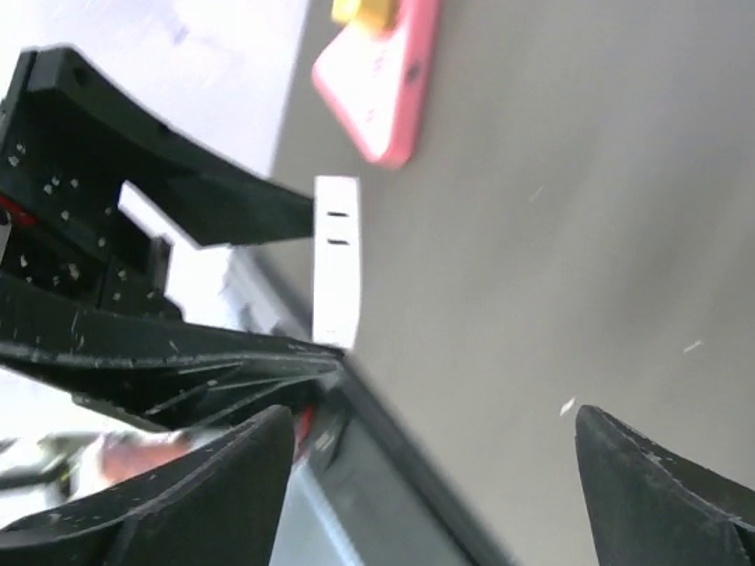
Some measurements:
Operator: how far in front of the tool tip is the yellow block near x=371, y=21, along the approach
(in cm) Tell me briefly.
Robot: 40.5 centimetres in the pointing direction.
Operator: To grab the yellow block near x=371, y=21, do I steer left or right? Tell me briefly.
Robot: Confirmed: left.
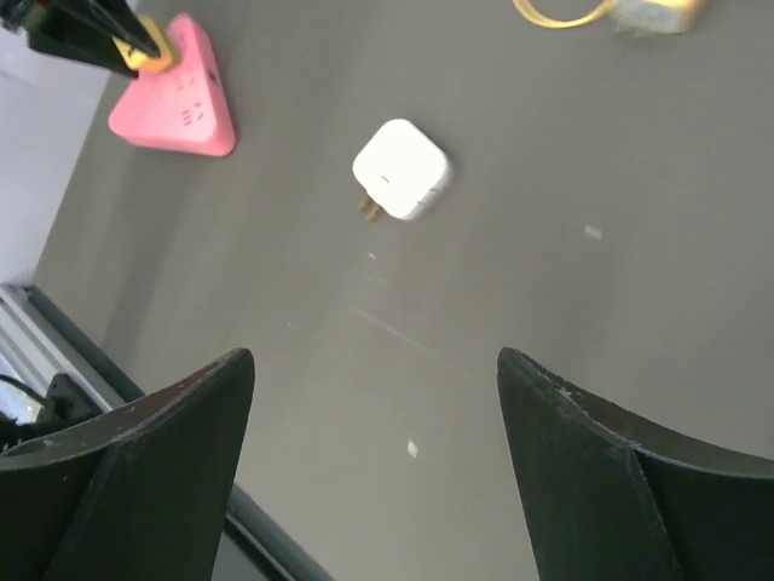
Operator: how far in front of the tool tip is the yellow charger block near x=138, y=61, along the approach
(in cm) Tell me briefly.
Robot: 33.6 centimetres in the pointing direction.
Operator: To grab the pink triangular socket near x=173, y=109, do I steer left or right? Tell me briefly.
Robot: Confirmed: left.
